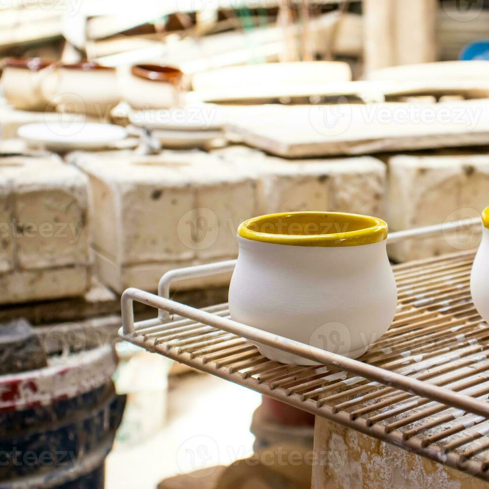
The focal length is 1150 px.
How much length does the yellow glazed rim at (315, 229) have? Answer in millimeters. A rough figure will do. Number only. 107
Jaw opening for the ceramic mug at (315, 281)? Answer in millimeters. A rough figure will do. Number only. 104
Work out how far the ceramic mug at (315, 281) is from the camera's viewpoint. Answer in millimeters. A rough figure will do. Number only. 775
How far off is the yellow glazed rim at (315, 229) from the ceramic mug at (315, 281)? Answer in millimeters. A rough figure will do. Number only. 70
